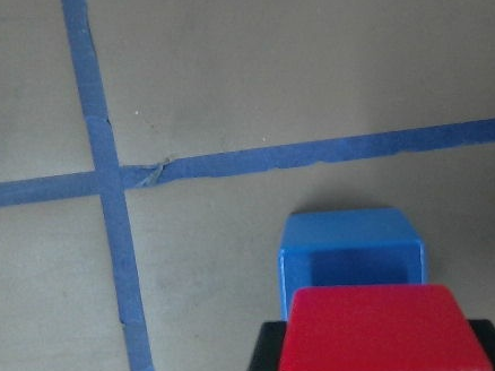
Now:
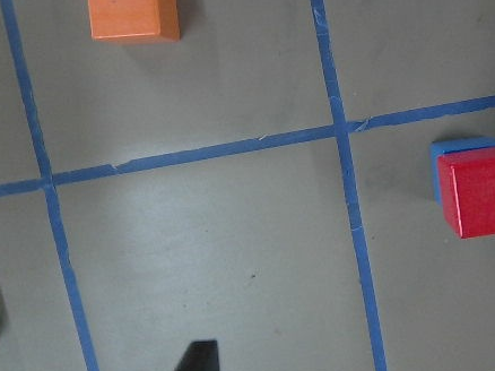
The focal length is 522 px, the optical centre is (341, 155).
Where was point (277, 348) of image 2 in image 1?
out of view
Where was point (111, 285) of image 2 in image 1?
out of view
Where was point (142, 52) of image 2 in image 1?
out of view
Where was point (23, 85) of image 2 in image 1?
out of view
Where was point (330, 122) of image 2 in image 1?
[88, 167]
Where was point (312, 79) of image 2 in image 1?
[51, 79]
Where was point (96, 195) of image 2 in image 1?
out of view
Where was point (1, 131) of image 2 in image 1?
out of view
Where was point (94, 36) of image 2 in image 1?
out of view
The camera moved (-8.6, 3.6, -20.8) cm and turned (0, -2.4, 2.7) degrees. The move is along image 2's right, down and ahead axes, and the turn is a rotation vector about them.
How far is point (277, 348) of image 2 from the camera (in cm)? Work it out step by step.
In image 1: out of view, so can't triangulate
Estimated depth ≈ 45.3 cm
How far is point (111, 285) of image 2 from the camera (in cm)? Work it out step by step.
In image 1: out of view, so can't triangulate
Estimated depth ≈ 44.6 cm
